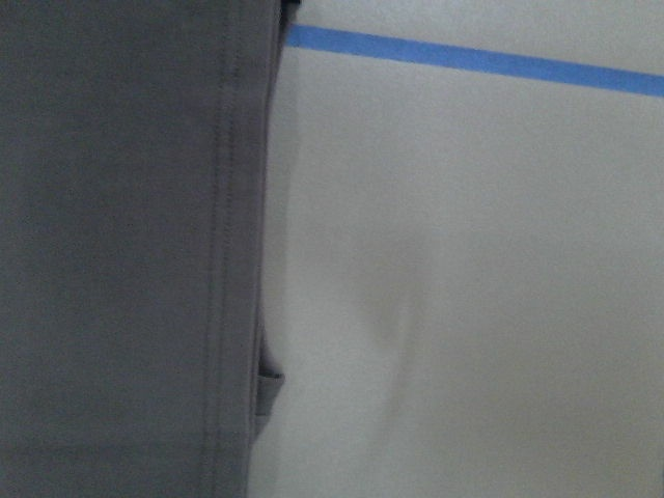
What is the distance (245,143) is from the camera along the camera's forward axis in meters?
0.209

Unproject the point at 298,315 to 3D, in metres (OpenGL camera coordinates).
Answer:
(-0.016, -0.032, -0.222)

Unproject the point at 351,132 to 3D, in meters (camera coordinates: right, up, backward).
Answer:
(0.008, 0.053, -0.219)

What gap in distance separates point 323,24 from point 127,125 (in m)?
0.096

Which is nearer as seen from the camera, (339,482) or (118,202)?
(118,202)

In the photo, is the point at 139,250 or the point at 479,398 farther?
the point at 479,398

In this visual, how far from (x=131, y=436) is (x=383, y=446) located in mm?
116

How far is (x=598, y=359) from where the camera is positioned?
0.783 ft

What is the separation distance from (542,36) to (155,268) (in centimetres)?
20.8

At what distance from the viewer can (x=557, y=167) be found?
0.758 feet

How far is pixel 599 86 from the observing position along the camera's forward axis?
0.231 m

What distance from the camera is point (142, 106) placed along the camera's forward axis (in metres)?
0.204

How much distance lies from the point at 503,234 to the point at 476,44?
90mm

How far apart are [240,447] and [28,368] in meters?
0.098

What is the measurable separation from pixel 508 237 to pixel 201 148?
148 mm

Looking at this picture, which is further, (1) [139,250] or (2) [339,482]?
(2) [339,482]

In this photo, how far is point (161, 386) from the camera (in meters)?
0.213

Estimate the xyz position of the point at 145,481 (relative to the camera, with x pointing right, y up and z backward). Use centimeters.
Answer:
(-8.4, -10.5, -21.4)

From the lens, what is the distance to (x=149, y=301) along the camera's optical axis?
209mm

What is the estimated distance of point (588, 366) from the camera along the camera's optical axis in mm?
238

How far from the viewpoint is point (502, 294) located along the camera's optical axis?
9.12 inches
